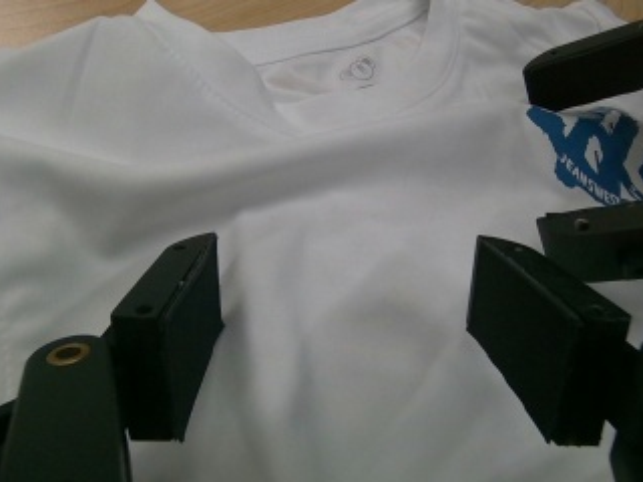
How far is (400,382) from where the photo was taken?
9.3cm

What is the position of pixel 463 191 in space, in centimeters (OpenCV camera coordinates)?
(4.4, -1.5, 13.9)

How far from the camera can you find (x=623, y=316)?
6.4 cm

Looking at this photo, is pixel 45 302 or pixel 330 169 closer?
pixel 45 302

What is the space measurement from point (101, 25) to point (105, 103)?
0.034 m

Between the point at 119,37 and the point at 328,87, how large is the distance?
0.073 metres

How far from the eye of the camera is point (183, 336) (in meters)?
0.072

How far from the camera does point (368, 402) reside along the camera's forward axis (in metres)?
0.090

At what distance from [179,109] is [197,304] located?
0.233 ft

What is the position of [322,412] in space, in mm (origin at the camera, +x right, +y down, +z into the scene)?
(0, 34, 87)

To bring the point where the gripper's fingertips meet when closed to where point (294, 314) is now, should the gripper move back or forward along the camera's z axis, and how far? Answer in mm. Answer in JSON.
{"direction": "back", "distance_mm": 18}

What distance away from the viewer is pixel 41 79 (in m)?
0.131

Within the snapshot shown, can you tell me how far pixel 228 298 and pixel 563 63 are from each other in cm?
15.1

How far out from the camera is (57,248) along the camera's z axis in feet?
0.341

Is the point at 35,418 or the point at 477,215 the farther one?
the point at 477,215

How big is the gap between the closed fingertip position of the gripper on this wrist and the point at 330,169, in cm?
3.0

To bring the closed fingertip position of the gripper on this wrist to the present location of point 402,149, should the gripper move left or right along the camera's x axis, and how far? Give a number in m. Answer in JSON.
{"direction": "right", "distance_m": 0.019}

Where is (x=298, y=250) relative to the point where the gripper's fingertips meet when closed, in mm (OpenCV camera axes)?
(-11, -5, -8)

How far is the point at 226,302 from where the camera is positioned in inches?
3.78

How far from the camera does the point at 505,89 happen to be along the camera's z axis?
0.186 meters

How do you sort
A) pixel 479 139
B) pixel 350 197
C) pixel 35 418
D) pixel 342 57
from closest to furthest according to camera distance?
pixel 35 418 < pixel 350 197 < pixel 479 139 < pixel 342 57

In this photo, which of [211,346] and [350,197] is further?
[350,197]

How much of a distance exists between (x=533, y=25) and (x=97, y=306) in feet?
0.755

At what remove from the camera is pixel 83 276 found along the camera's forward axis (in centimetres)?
9.2

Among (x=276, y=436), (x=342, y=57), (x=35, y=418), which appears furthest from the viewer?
(x=342, y=57)

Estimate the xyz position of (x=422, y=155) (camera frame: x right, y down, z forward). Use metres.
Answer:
(0.032, -0.027, 0.139)

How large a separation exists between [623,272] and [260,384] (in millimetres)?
99
